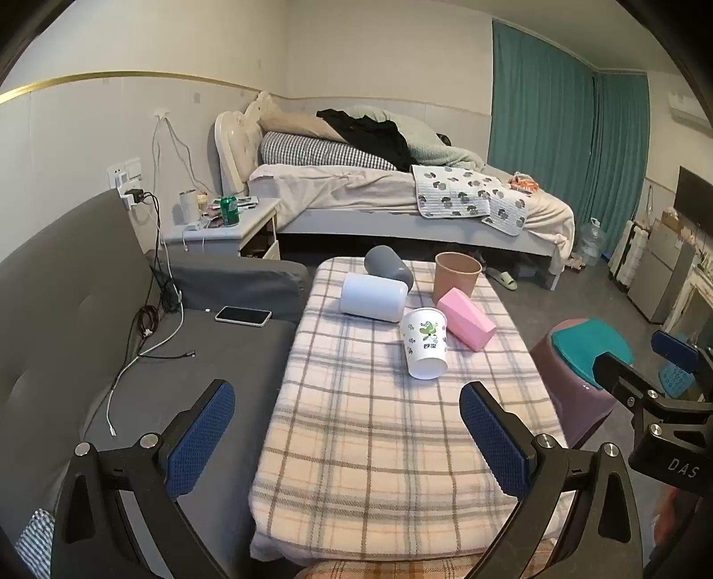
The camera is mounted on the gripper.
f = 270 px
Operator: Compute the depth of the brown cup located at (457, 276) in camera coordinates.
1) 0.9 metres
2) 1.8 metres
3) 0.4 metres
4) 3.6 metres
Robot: 3
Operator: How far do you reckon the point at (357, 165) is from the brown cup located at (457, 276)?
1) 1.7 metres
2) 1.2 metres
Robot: 2
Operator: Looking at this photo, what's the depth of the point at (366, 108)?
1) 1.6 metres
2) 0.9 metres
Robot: 1
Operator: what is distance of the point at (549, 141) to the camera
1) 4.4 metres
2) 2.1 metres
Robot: 2
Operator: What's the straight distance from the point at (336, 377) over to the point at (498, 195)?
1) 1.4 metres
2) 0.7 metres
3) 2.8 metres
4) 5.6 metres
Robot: 1
